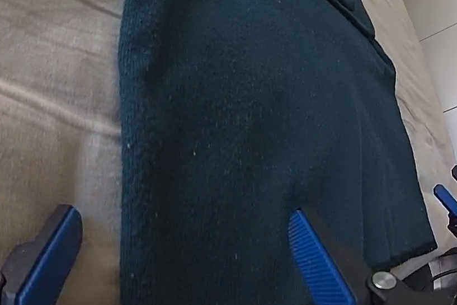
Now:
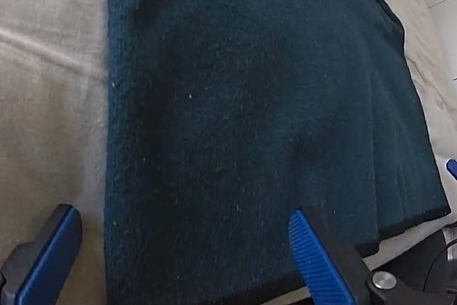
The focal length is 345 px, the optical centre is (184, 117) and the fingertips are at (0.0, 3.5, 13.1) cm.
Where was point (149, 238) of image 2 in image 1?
[159, 286]
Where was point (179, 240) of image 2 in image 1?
[184, 287]
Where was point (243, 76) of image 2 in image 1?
[242, 132]
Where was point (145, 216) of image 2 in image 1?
[158, 268]
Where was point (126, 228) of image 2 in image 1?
[142, 279]
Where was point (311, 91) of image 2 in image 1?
[305, 141]
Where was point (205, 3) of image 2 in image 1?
[209, 60]
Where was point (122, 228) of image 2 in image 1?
[139, 279]
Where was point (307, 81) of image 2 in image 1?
[301, 131]
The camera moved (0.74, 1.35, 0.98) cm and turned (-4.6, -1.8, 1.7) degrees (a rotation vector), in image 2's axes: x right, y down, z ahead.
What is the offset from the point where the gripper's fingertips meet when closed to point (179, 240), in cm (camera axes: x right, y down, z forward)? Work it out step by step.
Same point in image 1: (184, 287)
Lens distortion: large, but it mostly cancels out here
Corrected for the turn = (184, 287) rotated by (4.6, 1.8, -1.7) degrees = (199, 254)
Parallax in x = 199 - 179 = 20 px
Pixels from centre = 199 - 184 = 15 px
Depth = (focal length · move right - pixels from centre · move ahead) / parallax = (345 · 0.74 - 15 · 0.98) / 20 = (255.3 - 14.7) / 20 = 240.6 / 20 = 12.0 cm
Right of the camera ≈ -0.2 cm
Down from the camera ≈ 4.5 cm
From the fingertips = (right, down, depth) - fingertips = (-0.2, 4.5, 12.0) - (0.0, 3.5, 13.1) = (-0.2, 1.0, -1.1) cm
Would closing now pinch that exact spot? yes
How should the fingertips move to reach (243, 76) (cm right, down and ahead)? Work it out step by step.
Same point in image 1: (242, 132)
Lens distortion: small
Corrected for the turn = (242, 132) rotated by (4.6, 1.8, -1.7) degrees = (253, 102)
Parallax in y = 102 - 76 = 26 px
Pixels from centre = 102 - 117 = -15 px
Depth = (focal length · move down - pixels from centre · move ahead) / parallax = (345 · 1.35 - (-15) · 0.98) / 26 = (465.75 - (-14.7)) / 26 = 480.45 / 26 = 18.5 cm
Right of the camera = (x - centre x) · depth / focal length = (243 - 184) · 18.5 / 345 = 3.2 cm
Down from the camera = (y - centre y) · depth / focal length = (76 - 117) · 18.5 / 345 = -2.2 cm
From the fingertips = (right, down, depth) - fingertips = (3.2, -2.2, 18.5) - (0.0, 3.5, 13.1) = (3.2, -5.7, 5.4) cm
Would closing now pinch that exact spot? no
